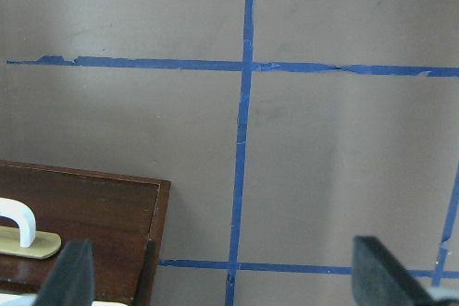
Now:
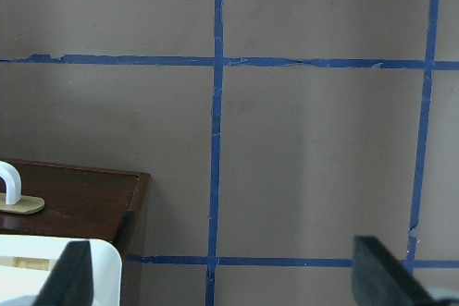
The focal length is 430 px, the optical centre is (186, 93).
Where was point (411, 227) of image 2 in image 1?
[443, 240]
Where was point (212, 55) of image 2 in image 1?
[240, 59]
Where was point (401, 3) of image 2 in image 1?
out of view
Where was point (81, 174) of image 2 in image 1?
[99, 184]
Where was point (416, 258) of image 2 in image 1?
[445, 269]
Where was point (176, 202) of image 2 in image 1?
[197, 210]
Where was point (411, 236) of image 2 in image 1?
[442, 248]
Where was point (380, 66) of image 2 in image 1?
[428, 74]
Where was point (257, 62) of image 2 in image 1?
[290, 67]
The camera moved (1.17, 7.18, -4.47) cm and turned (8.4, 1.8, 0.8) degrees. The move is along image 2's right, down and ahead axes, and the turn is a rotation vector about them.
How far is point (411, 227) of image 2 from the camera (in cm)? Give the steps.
Match in image 1: (443, 240)
Lens distortion: small
With the camera's turn undone = (443, 240) rotated by (-8.4, -1.8, -0.8) degrees = (443, 307)
Disparity in y = 307 − 227 = 80 px
Pixels from centre = 307 − 93 = 214 px
Depth = (focal length × move down − pixels from centre × move ahead) ÷ disparity = (430 × 7.18 − 214 × (-4.47)) ÷ 80 = (3087.4 − (-956.58)) ÷ 80 = 4043.98 ÷ 80 = 50.5 cm
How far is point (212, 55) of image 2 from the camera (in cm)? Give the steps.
Match in image 1: (240, 59)
Lens distortion: small
With the camera's turn undone = (240, 59) rotated by (-8.4, -1.8, -0.8) degrees = (226, 122)
Disparity in y = 122 − 55 = 67 px
Pixels from centre = 122 − 93 = 29 px
Depth = (focal length × move down − pixels from centre × move ahead) ÷ disparity = (430 × 7.18 − 29 × (-4.47)) ÷ 67 = (3087.4 − (-129.63)) ÷ 67 = 3217.03 ÷ 67 = 48.0 cm
